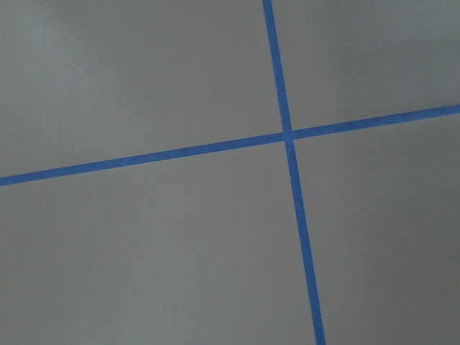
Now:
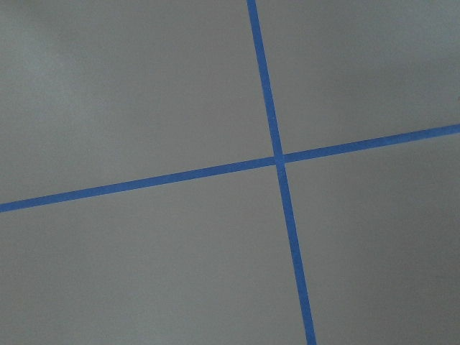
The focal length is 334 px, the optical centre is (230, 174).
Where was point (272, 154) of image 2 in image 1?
[281, 130]
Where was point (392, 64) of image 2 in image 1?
[406, 40]
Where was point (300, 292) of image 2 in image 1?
[307, 271]
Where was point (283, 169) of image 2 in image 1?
[292, 145]
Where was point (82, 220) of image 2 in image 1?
[83, 195]
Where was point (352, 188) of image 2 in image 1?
[362, 166]
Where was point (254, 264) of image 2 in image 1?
[260, 242]
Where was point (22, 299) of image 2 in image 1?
[20, 276]
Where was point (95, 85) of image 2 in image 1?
[99, 57]
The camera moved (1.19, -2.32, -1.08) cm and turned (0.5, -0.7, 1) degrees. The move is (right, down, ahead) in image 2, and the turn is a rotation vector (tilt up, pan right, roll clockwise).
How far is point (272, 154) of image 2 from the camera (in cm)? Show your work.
Match in image 1: (281, 130)
Lens distortion: small
Corrected for the turn = (281, 130) rotated by (-0.5, 0.7, -1) degrees = (284, 132)
Disparity in y = 132 - 154 = -22 px
Pixels from centre = 132 - 174 = -42 px
Depth = (focal length * move down - pixels from centre * move ahead) / disparity = (334 * (-2.32) - (-42) * (-1.08)) / (-22) = (-774.88 - 45.36) / (-22) = -820.24 / (-22) = 37.3 cm
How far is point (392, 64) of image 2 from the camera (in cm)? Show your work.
Match in image 1: (406, 40)
Lens distortion: small
Corrected for the turn = (406, 40) rotated by (-0.5, 0.7, -1) degrees = (408, 39)
Disparity in y = 39 - 64 = -25 px
Pixels from centre = 39 - 174 = -135 px
Depth = (focal length * move down - pixels from centre * move ahead) / disparity = (334 * (-2.32) - (-135) * (-1.08)) / (-25) = (-774.88 - 145.8) / (-25) = -920.68 / (-25) = 36.8 cm
